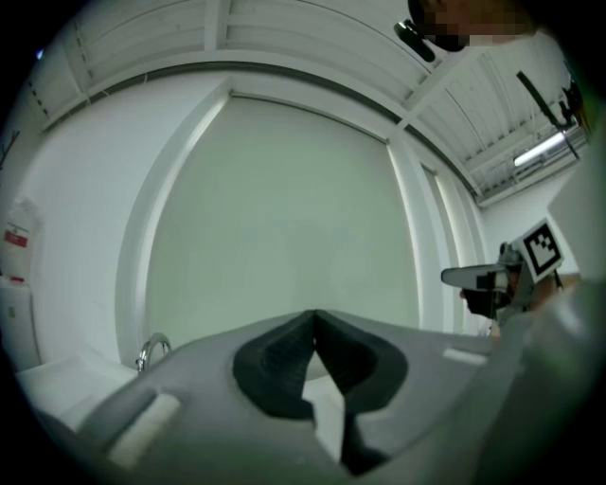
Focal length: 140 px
What's the camera's distance to point x=299, y=183?
74.3 centimeters.
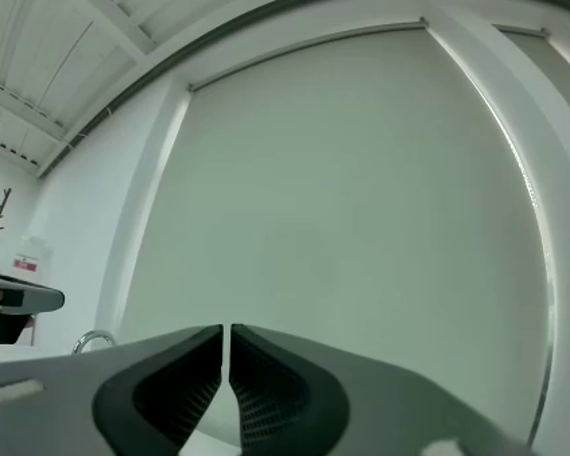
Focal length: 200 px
What's the camera's distance to point x=216, y=164?
84.6 centimeters.
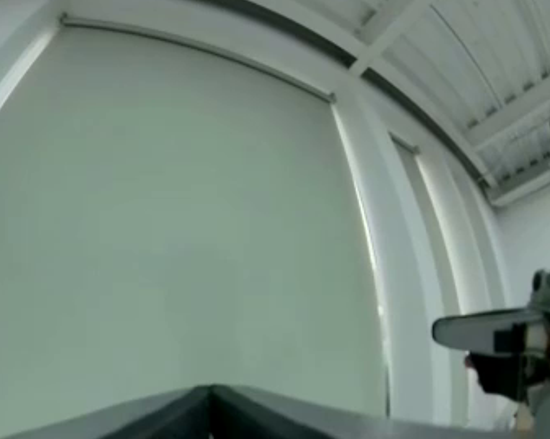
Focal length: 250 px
What's the camera's distance to point x=260, y=53?
136.5 centimeters.
